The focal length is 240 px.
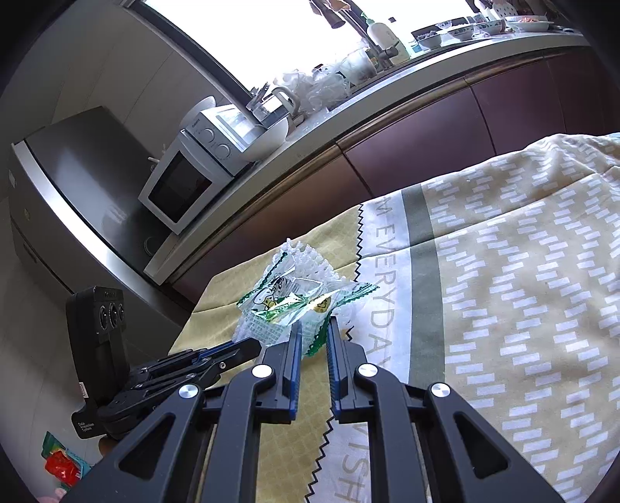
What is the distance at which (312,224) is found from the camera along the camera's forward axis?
567mm

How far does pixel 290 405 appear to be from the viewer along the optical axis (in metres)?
0.067

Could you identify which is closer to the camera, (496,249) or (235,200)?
(496,249)

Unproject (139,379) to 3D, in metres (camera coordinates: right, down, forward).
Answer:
(-0.149, 0.096, 0.150)

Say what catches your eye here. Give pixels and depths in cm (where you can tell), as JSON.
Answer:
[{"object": "net", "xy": [305, 255]}, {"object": "microwave", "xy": [181, 181], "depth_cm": 69.7}]

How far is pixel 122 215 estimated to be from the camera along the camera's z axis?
2.308 ft

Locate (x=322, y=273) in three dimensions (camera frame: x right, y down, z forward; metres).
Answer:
(0.007, 0.003, 0.147)

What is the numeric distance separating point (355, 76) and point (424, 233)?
854 mm

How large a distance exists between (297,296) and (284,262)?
0.097 ft

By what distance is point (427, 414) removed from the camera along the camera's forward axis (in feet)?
0.199

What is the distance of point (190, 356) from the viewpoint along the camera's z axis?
192 millimetres

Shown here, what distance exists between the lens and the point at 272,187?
20.27 inches

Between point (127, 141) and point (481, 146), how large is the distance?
1.432 metres

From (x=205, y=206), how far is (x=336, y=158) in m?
0.528

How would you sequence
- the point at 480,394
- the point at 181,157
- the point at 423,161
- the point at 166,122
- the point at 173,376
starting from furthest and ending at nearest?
the point at 166,122
the point at 181,157
the point at 423,161
the point at 173,376
the point at 480,394

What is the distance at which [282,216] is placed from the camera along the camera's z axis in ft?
1.830

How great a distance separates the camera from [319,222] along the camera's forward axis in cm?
56.2
